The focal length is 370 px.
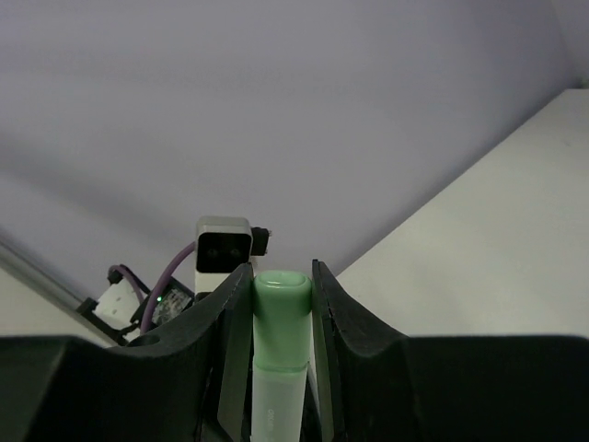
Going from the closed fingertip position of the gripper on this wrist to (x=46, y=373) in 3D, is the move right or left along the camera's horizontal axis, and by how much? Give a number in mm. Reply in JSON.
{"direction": "left", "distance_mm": 17}

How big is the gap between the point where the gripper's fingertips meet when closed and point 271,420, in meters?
0.068

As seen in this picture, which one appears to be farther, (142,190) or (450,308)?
(142,190)

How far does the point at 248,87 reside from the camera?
2.038 feet

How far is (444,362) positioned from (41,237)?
79.6cm

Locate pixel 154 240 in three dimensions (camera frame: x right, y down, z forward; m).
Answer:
(-0.275, 0.033, 0.702)

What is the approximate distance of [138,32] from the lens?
56.1cm

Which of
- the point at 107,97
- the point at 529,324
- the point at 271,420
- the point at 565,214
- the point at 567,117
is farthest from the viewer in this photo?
the point at 567,117

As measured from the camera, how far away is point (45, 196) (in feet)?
2.089

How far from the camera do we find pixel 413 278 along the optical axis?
59.3 cm

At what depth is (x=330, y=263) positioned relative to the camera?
0.780 m

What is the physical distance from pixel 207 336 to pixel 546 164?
0.671 meters

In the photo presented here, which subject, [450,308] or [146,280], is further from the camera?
[146,280]

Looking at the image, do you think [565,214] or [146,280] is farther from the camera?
[146,280]

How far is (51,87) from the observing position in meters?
0.571

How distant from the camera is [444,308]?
0.509 m

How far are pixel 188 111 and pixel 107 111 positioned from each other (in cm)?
13.1

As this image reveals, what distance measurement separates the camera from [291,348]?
14.2cm

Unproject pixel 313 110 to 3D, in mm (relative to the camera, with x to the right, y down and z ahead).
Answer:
(30, -202, 653)

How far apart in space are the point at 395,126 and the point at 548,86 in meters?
0.317

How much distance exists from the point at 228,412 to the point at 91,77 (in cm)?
64.4

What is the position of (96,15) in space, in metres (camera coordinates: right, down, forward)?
(-0.303, -0.315, 0.544)

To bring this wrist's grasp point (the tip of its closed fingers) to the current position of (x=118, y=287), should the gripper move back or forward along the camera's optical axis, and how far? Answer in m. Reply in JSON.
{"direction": "forward", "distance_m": 0.354}

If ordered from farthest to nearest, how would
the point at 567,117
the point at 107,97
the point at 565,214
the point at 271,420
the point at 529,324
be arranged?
the point at 567,117, the point at 107,97, the point at 565,214, the point at 529,324, the point at 271,420

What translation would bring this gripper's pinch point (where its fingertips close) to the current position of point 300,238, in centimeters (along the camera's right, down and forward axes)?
(1.4, 1.0, 59.7)

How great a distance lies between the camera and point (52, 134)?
1.967 feet

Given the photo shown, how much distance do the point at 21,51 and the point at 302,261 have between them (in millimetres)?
591
